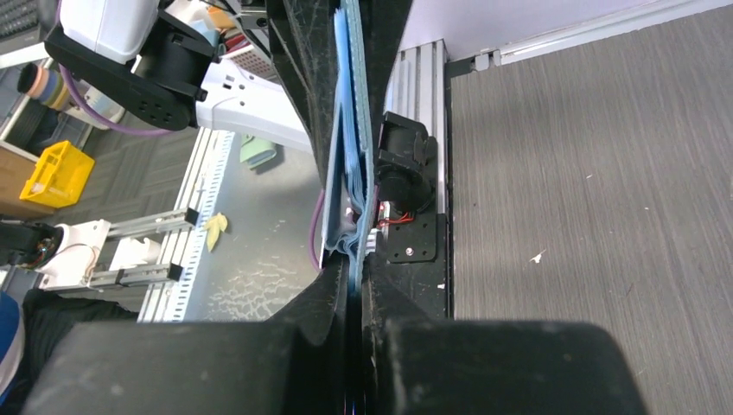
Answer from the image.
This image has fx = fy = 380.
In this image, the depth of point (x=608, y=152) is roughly 0.455 metres.
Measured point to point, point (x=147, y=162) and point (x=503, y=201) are 2.695 metres apart.
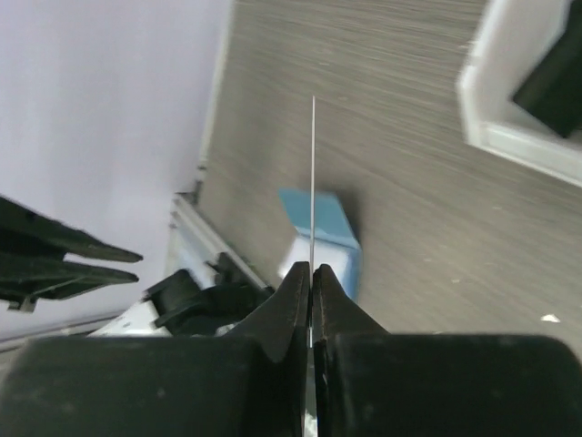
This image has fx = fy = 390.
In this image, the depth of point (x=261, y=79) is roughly 0.578 metres.
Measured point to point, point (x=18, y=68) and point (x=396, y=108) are 0.541 metres apart.
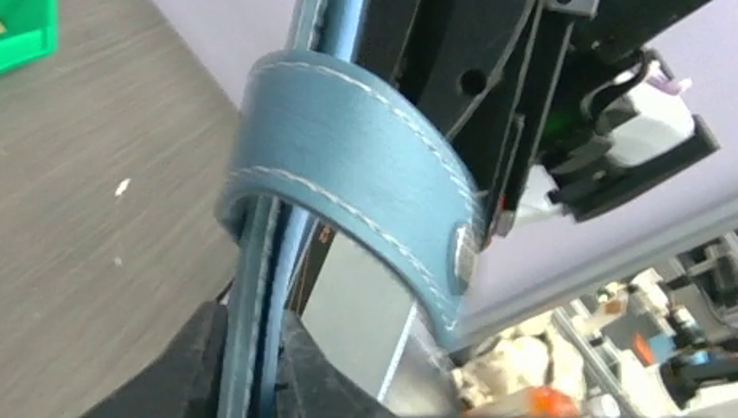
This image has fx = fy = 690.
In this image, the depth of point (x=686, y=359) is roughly 1.520 metres.
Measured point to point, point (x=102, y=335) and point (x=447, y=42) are 0.464 metres apart.
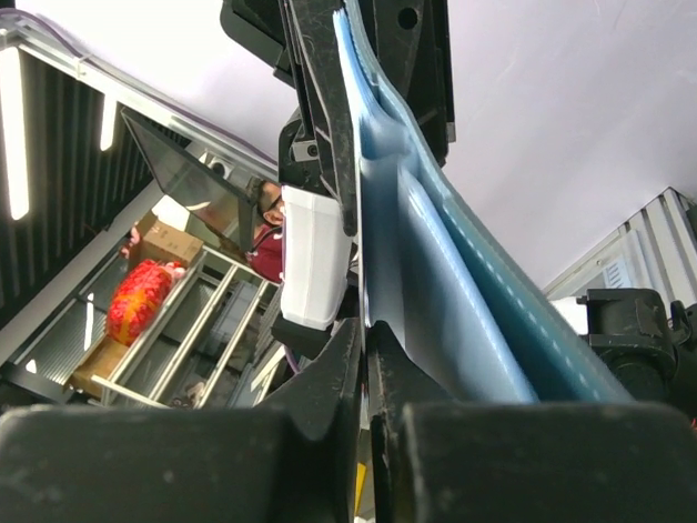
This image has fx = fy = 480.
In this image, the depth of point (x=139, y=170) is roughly 4.399 metres.
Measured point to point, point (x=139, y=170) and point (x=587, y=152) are 4.407 metres apart.
